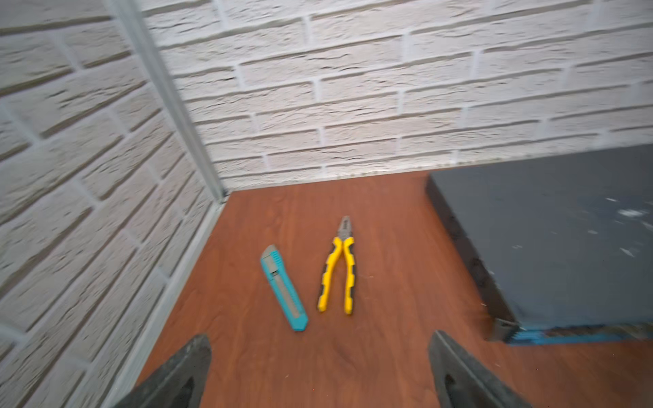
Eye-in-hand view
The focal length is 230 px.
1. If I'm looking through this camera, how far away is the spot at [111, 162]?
35.8 centimeters
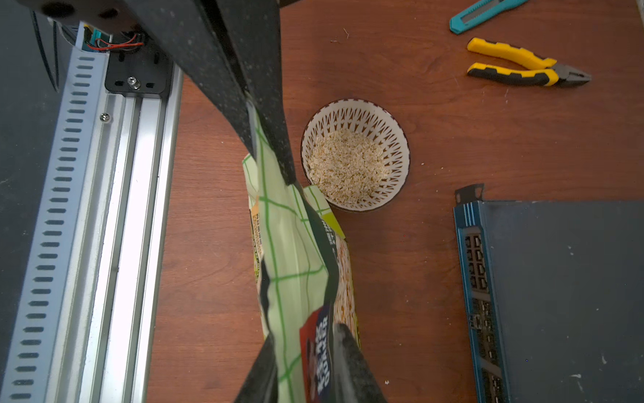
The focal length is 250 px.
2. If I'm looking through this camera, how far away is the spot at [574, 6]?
41.3 centimeters
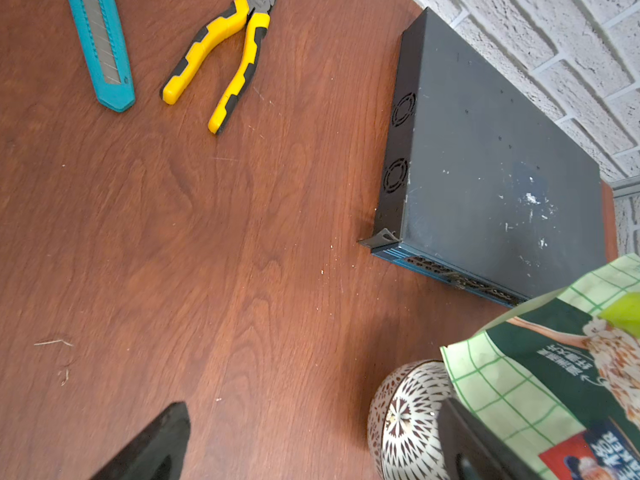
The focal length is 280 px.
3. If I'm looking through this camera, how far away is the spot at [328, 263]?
27.6 centimeters
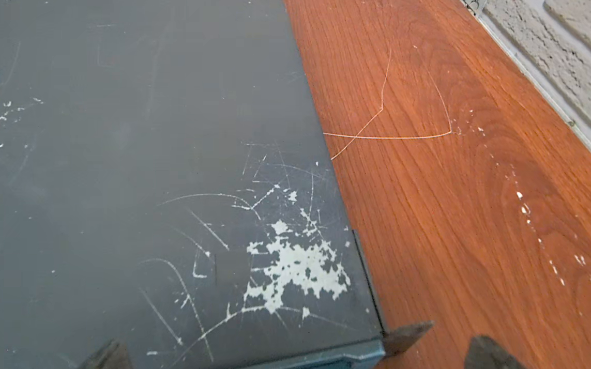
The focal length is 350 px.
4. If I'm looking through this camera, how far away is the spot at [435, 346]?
17.2 centimeters
